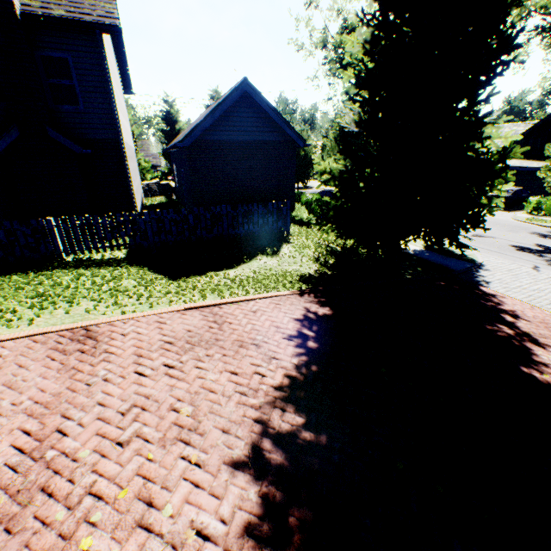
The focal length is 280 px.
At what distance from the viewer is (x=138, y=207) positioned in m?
12.2

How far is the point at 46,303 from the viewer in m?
6.23

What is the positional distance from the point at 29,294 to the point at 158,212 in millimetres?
4287

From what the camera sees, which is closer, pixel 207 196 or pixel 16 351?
pixel 16 351

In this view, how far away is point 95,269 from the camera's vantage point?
824cm

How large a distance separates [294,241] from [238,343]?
22.1 ft

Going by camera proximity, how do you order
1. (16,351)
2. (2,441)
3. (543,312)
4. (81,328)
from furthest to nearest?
1. (543,312)
2. (81,328)
3. (16,351)
4. (2,441)

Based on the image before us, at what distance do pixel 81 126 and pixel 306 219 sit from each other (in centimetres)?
1000

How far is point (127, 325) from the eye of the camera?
223 inches

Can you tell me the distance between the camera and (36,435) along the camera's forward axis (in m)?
3.39

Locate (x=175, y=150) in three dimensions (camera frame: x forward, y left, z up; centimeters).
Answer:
(1555, 566, 707)

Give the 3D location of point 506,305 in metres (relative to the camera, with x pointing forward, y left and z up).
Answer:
(8.31, -6.97, -0.90)

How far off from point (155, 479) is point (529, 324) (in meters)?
9.10

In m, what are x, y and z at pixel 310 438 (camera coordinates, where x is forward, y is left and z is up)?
(3.53, -0.45, -2.09)

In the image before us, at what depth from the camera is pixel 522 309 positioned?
320 inches

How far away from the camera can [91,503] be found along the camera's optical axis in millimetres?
2734

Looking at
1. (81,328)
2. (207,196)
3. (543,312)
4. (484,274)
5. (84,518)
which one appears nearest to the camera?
(84,518)

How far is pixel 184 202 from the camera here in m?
16.2

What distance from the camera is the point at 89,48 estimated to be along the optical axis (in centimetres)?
945

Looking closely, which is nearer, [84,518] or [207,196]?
[84,518]

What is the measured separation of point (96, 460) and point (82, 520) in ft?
1.97

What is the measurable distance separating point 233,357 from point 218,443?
5.43 feet

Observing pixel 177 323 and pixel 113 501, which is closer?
pixel 113 501
